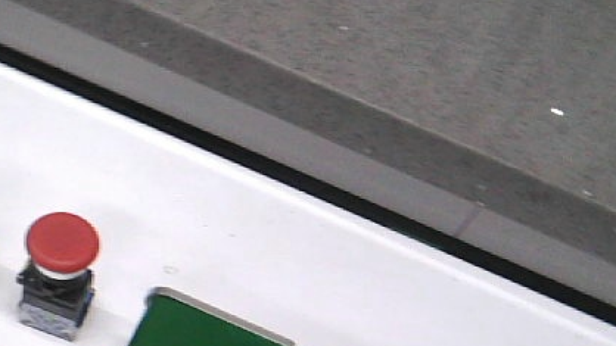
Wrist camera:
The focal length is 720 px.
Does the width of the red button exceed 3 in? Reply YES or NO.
NO.
